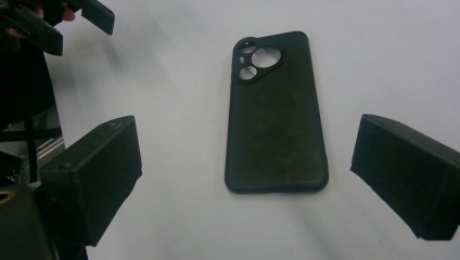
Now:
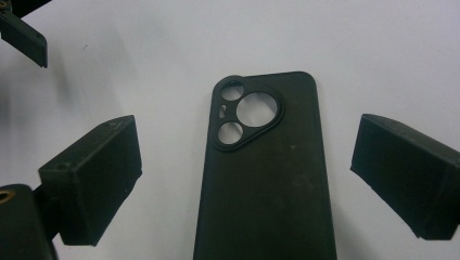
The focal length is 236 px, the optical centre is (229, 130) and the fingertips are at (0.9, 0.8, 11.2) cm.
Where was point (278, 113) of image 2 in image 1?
[281, 57]
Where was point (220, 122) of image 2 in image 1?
[240, 67]
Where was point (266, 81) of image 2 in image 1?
[272, 39]
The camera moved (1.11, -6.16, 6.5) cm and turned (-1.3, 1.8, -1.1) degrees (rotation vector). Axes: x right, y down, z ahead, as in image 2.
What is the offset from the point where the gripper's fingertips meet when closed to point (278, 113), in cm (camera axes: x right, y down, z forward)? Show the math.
In image 1: (281, 57)
Lens distortion: small
Without the rotation = (281, 57) rotated by (1.3, -1.8, 1.1) degrees = (275, 53)
Shift in y = 53 − 113 = -60 px
Pixels from centre = 53 − 130 = -77 px
Depth = (focal length × move down − pixels from centre × move ahead) / shift = (236 × (-6.16) − (-77) × 6.5) / (-60) = (-1453.76 − (-500.5)) / (-60) = -953.26 / (-60) = 15.9 cm
Right of the camera = (x − centre x) × depth / focal length = (278 − 229) × 15.9 / 236 = 3.3 cm
Down from the camera = (y − centre y) × depth / focal length = (113 − 130) × 15.9 / 236 = -1.1 cm
From the fingertips = (right, down, depth) − fingertips = (3.3, -1.1, 15.9) − (0.9, 0.8, 11.2) = (2.4, -1.9, 4.7) cm
Is that point where the fingertips would close? no
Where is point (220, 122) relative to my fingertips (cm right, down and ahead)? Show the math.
In image 1: (240, 67)
Lens distortion: small
Without the rotation = (240, 67) rotated by (1.3, -1.8, 1.1) degrees = (234, 61)
Shift in y = 61 − 122 = -61 px
Pixels from centre = 61 − 130 = -69 px
Depth = (focal length × move down − pixels from centre × move ahead) / shift = (236 × (-6.16) − (-69) × 6.5) / (-61) = (-1453.76 − (-448.5)) / (-61) = -1005.26 / (-61) = 16.5 cm
Right of the camera = (x − centre x) × depth / focal length = (220 − 229) × 16.5 / 236 = -0.6 cm
Down from the camera = (y − centre y) × depth / focal length = (122 − 130) × 16.5 / 236 = -0.6 cm
From the fingertips = (right, down, depth) − fingertips = (-0.6, -0.6, 16.5) − (0.9, 0.8, 11.2) = (-1.5, -1.4, 5.3) cm
Is that point where the fingertips would close? no
